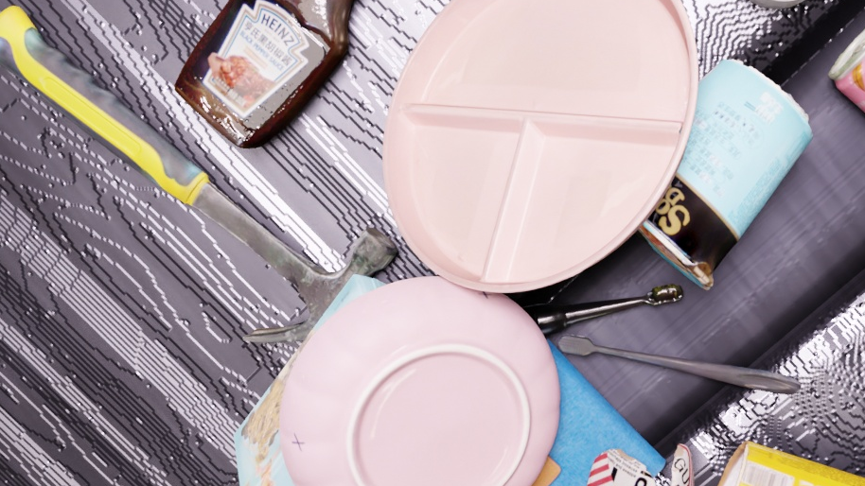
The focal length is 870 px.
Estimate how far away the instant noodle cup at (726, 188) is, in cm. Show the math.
Edges: (774, 83), (658, 254)
Physical size across the view ≈ 13.5 cm
Size in the image = √((774 − 658)² + (254 − 83)²) = 207 px
Depth = focal length × physical size ÷ size in the image = 870 × 13.5 ÷ 207 = 56.7 cm
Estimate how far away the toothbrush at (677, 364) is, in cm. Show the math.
Edges: (557, 343), (800, 387)
Physical size across the view ≈ 18.1 cm
Size in the image = √((800 − 557)² + (387 − 343)²) = 247 px
Depth = focal length × physical size ÷ size in the image = 870 × 18.1 ÷ 247 = 63.8 cm
